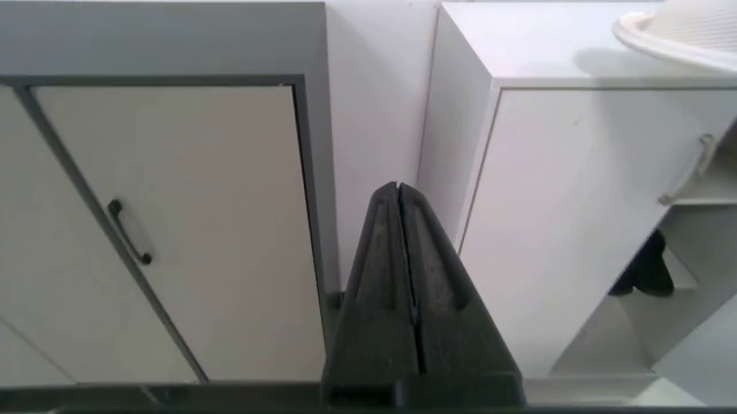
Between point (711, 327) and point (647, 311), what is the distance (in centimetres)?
14.7

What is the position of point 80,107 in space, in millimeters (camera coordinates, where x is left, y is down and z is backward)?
(278, -103, -357)

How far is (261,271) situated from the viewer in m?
0.527

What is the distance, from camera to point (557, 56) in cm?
38.2

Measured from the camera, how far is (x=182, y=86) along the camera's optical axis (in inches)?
13.63

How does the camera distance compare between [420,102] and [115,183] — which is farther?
[420,102]

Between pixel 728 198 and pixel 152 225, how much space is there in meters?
0.802

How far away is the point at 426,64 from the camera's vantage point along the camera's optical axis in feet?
2.020

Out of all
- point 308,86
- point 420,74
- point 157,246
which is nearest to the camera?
point 308,86

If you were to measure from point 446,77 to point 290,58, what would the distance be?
0.777ft

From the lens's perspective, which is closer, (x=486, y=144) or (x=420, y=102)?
(x=486, y=144)

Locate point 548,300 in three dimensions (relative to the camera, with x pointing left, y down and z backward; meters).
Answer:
(-0.286, 0.138, -0.588)

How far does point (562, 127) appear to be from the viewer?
0.380 meters

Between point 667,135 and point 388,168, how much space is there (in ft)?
1.505

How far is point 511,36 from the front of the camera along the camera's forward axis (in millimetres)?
429

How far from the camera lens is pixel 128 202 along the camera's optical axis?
43.6 cm

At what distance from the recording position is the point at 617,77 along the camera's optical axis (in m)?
0.349

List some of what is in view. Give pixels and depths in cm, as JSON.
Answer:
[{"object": "door handle", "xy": [691, 170], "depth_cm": 41.2}]
